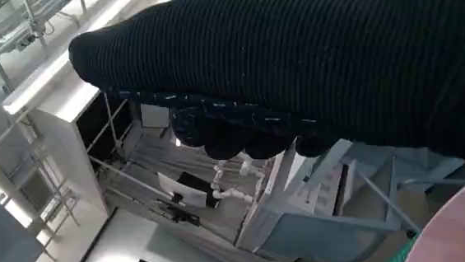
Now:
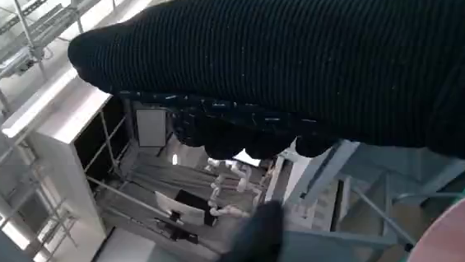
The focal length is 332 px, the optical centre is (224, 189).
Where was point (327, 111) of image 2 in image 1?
on the gripper
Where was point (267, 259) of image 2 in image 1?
moved
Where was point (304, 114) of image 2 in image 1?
on the gripper
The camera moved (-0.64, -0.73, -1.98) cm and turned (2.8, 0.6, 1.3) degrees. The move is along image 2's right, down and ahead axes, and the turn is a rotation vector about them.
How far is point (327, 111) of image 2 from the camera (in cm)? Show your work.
Same point in image 1: it moves with the camera, so can't triangulate
Depth: about 7.5 cm
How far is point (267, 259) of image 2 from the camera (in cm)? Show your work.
Same point in image 1: it moved, so can't triangulate
Depth: about 15.8 cm
